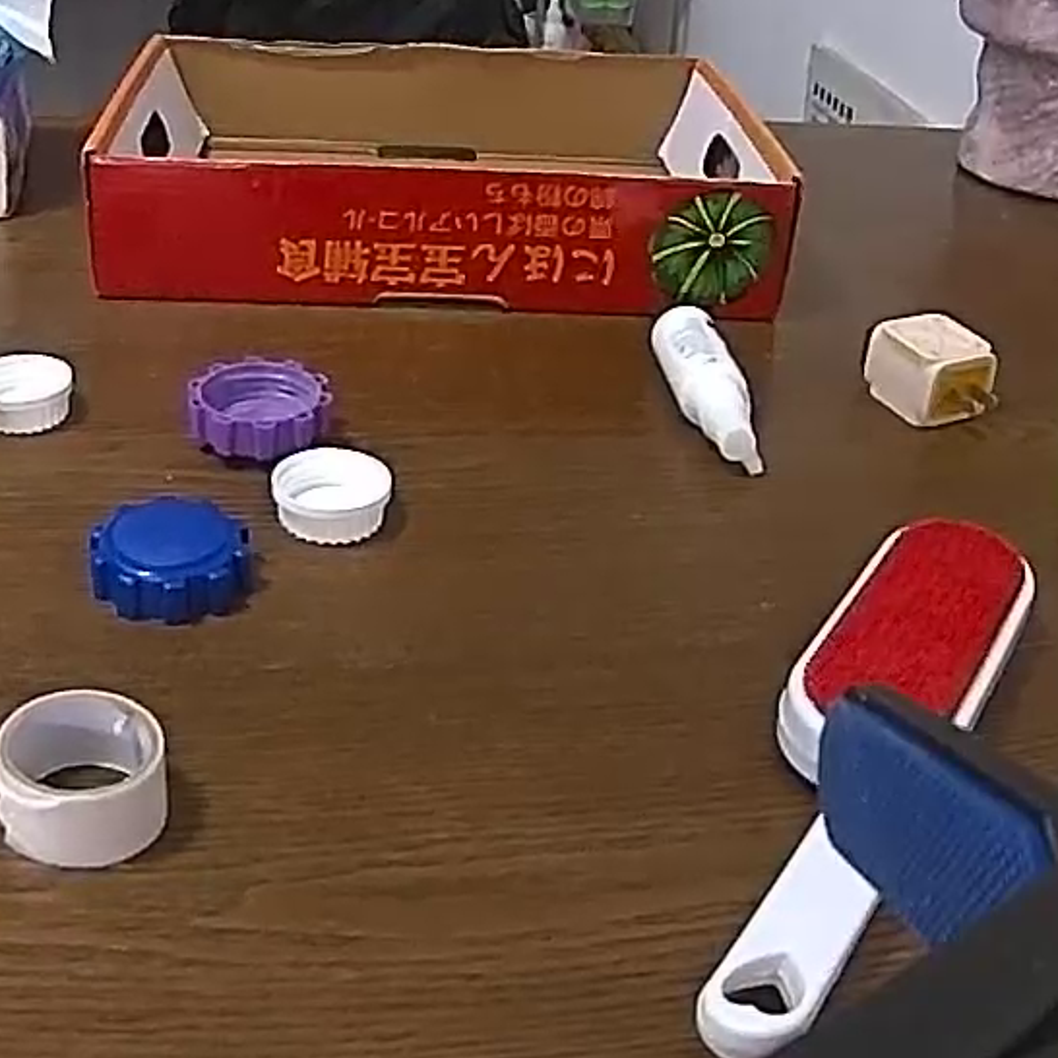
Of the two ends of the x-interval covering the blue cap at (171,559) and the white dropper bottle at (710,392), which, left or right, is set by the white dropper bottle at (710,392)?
right
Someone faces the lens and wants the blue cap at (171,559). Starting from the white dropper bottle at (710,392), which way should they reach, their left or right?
right
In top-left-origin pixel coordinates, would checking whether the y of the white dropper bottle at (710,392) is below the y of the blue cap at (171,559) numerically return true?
yes
